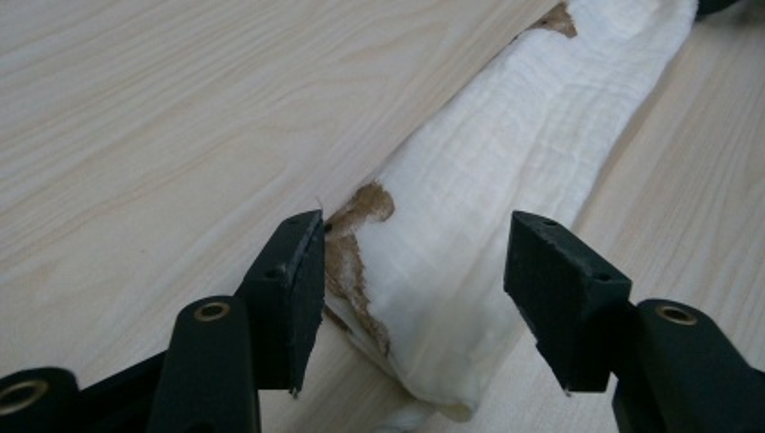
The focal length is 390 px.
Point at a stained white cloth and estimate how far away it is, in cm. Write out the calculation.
Location: (506, 154)
Opposite edges: (424, 126), (577, 212)
Apparent size = √((577 - 424)² + (212 - 126)²) = 176 px
Actual size ≈ 7.4 cm
Depth = focal length · actual size / apparent size = 390 · 7.4 / 176 = 16.4 cm
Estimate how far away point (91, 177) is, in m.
0.154
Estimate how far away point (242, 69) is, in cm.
18.8
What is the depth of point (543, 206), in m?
0.162
